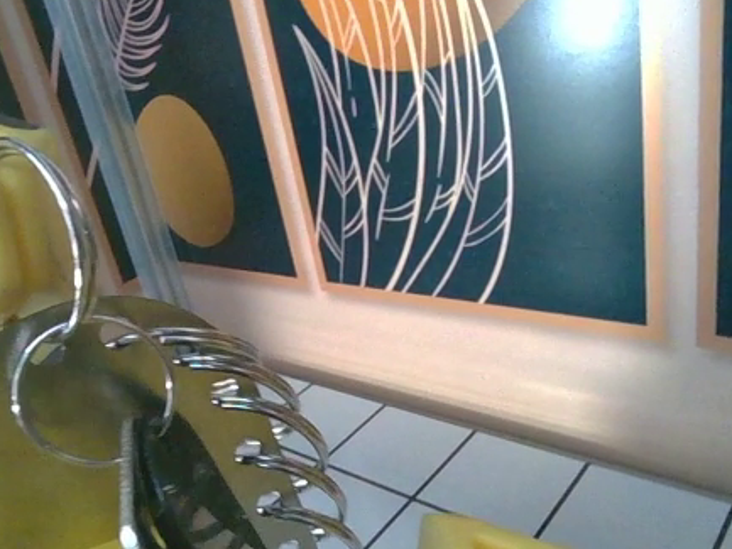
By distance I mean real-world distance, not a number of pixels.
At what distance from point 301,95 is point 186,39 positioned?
0.16 m

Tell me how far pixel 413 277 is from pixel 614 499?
24.1cm

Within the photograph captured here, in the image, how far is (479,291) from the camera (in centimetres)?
57.1

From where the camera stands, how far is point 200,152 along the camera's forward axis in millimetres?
725

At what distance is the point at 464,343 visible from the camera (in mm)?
604

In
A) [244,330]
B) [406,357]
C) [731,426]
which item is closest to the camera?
[731,426]

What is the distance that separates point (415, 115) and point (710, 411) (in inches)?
12.03

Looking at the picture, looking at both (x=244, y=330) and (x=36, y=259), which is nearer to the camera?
(x=36, y=259)

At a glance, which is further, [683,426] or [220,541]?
[683,426]

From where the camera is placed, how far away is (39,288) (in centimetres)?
7.4

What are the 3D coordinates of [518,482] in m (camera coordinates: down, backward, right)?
(0.163, -0.527, 0.118)

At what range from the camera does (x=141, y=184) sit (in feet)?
2.63

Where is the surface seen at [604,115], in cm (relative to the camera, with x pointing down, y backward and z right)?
(-10.2, -45.2, 15.3)

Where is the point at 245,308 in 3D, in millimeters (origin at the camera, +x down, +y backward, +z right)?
(41, -790, -144)

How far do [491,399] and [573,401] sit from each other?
0.258ft

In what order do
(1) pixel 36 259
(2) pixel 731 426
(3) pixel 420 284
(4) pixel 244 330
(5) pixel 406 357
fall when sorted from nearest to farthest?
(1) pixel 36 259, (2) pixel 731 426, (3) pixel 420 284, (5) pixel 406 357, (4) pixel 244 330

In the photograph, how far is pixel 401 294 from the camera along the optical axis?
2.057 feet

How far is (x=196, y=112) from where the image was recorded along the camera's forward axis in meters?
0.70

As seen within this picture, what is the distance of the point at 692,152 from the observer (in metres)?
0.43

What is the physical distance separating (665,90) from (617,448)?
0.915 ft

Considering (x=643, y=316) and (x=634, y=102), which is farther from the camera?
(x=643, y=316)

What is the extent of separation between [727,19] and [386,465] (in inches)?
15.67

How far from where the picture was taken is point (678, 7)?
0.40 m
